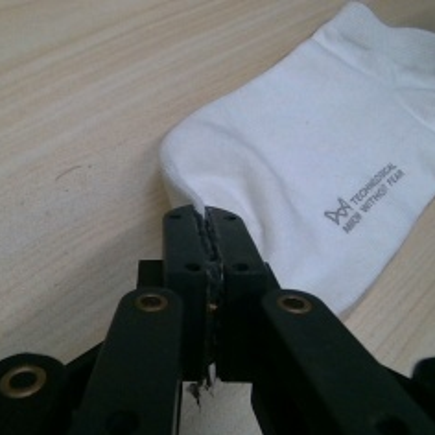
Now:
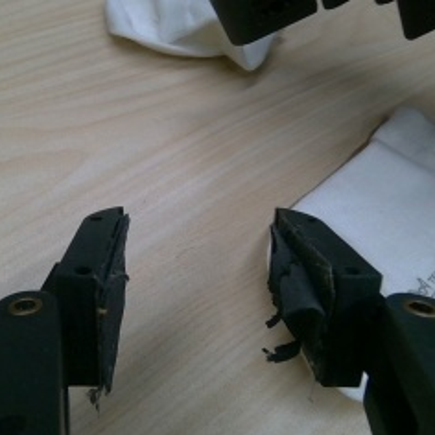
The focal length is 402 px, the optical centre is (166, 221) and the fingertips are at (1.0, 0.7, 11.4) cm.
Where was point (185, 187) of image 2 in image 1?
[78, 95]
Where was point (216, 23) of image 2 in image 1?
out of view
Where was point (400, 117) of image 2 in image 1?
[346, 13]
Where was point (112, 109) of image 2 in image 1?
out of view
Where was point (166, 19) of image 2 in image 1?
out of view
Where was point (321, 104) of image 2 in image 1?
[264, 3]
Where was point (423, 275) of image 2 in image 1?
[345, 195]
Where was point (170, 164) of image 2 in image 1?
[62, 69]
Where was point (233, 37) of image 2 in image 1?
out of view
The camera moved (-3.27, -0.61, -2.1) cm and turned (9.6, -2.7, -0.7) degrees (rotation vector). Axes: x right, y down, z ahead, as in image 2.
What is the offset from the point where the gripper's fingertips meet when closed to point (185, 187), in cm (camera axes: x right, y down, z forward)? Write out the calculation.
Same point in image 1: (78, 95)
Lens distortion: small
Without the rotation = (78, 95) rotated by (-9.6, 2.7, 0.7) degrees = (102, 166)
Disparity in x = 102 − 185 = -83 px
Pixels from centre = 102 − 166 = -64 px
Depth = (focal length × move right − pixels from centre × move ahead) / disparity = (402 × (-3.27) − (-64) × (-2.1)) / (-83) = (-1314.54 − 134.4) / (-83) = -1448.94 / (-83) = 17.5 cm
Right of the camera = (x − centre x) × depth / focal length = (185 − 166) × 17.5 / 402 = 0.8 cm
Down from the camera = (y − centre y) × depth / focal length = (187 − 221) × 17.5 / 402 = -1.5 cm
Offset = (right, down, depth) − fingertips = (0.8, -1.5, 17.5) − (1.0, 0.7, 11.4) = (-0.2, -2.2, 6.1) cm
Between the fingers? no
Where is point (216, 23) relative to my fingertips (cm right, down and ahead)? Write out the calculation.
Same point in image 1: out of view, so can't triangulate
Depth ≈ 19.7 cm
Right of the camera = (x − centre x) × depth / focal length = (216 − 166) × 19.7 / 402 = 2.5 cm
Down from the camera = (y − centre y) × depth / focal length = (23 − 221) × 19.7 / 402 = -9.7 cm
Offset = (right, down, depth) − fingertips = (2.5, -9.7, 19.7) − (1.0, 0.7, 11.4) = (1.5, -10.4, 8.3) cm
Between the fingers? no
